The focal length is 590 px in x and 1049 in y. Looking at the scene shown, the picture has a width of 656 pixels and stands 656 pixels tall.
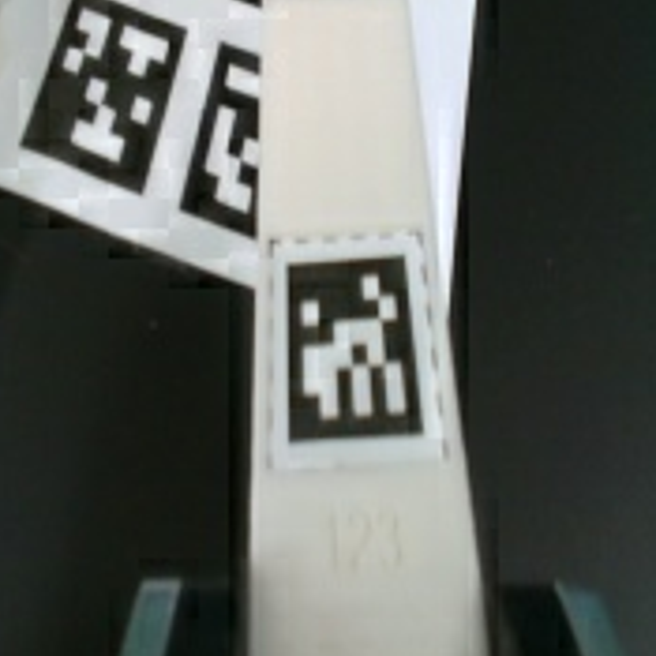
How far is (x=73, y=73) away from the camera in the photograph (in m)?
0.228

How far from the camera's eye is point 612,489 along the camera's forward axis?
188 mm

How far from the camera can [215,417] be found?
0.623 ft

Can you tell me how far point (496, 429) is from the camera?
192 mm

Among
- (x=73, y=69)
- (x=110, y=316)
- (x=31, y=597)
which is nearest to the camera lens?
(x=31, y=597)

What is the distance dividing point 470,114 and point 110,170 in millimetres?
136

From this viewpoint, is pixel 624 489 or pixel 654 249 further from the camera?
pixel 654 249

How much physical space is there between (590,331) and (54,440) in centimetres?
17.7

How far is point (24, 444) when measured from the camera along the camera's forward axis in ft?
0.608

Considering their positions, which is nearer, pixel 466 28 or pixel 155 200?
pixel 155 200

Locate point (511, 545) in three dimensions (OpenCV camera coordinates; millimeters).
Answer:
(56, 37, 182)

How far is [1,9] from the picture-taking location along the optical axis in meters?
0.235

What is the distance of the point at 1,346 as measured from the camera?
0.638ft

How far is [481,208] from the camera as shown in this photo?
21.6cm

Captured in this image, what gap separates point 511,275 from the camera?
20.9 cm

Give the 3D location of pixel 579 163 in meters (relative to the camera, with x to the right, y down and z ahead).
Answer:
(0.095, -0.035, 0.224)

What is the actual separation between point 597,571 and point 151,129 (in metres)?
0.174

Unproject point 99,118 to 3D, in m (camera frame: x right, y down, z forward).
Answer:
(-0.086, -0.044, 0.222)

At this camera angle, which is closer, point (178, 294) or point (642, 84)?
point (178, 294)

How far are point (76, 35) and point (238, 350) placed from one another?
104 millimetres

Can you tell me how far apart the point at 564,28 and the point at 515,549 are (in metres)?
0.131

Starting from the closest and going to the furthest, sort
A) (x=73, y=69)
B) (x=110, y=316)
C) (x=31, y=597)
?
(x=31, y=597)
(x=110, y=316)
(x=73, y=69)
